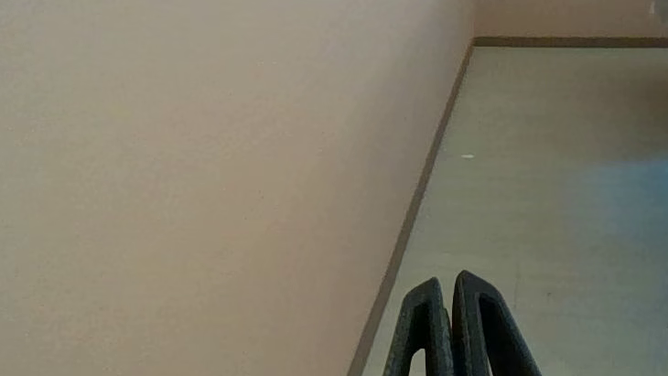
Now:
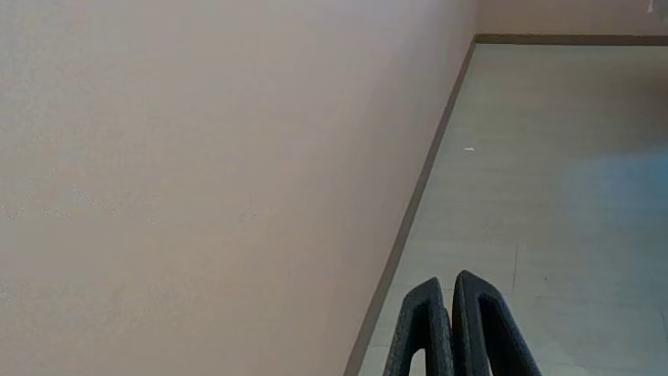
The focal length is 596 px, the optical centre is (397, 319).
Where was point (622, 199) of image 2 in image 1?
[626, 209]
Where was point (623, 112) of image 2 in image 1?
[625, 117]
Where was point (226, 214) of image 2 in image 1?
[207, 246]
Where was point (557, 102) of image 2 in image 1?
[558, 106]
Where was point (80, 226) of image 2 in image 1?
[31, 278]
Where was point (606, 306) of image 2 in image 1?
[611, 323]
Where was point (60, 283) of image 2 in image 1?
[8, 345]
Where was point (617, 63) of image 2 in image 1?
[618, 66]
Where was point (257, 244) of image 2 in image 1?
[243, 275]
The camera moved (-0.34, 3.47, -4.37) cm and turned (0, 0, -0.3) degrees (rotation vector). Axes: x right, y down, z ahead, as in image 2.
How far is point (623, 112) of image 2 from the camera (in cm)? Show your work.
Match in image 1: (625, 117)
Lens distortion: small
Without the rotation = (625, 117) rotated by (0, 0, 0.3) degrees = (626, 118)
Shift in y = 118 − 112 = 6 px, too small to triangulate
Estimated depth ≈ 205.5 cm
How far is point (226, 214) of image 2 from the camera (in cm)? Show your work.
Match in image 1: (207, 246)
Lens distortion: small
Without the rotation = (207, 246) rotated by (0, 0, 0.3) degrees = (207, 245)
Shift in y = 245 − 214 = 31 px
Pixels from centre = 245 − 319 = -74 px
Depth = (focal length × move down − pixels from centre × move ahead) ÷ shift = (596 × 3.47 − (-74) × (-4.37)) ÷ 31 = (2068.12 − 323.38) ÷ 31 = 1744.74 ÷ 31 = 56.3 cm
